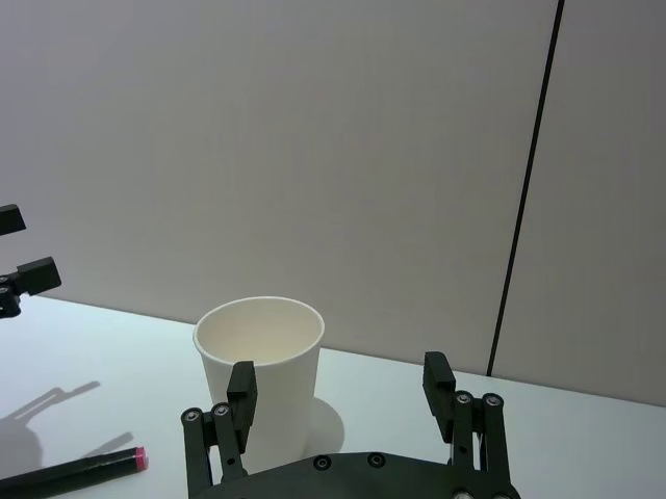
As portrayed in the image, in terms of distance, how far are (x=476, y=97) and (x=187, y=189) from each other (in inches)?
11.58

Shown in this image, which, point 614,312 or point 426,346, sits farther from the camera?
point 426,346

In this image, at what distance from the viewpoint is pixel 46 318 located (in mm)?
500

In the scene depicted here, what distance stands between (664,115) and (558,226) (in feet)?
0.343

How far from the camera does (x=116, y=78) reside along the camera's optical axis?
408mm

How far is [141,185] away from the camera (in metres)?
0.447

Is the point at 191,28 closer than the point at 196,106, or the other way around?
the point at 191,28

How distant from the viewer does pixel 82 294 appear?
0.530 metres

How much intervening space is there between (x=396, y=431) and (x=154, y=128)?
1.222 ft

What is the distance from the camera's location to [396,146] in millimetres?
359

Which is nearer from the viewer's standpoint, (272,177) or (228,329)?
(228,329)

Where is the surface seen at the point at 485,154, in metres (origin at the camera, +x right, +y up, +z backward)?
(0.130, 0.080, -0.342)

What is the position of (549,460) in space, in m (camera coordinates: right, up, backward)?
(0.174, -0.167, -0.321)

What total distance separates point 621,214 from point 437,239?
0.482 feet

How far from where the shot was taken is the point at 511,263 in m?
0.370

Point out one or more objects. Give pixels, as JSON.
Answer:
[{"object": "cup", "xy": [276, 355]}]

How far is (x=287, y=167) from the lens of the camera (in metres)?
0.395

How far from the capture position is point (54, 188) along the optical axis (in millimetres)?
480
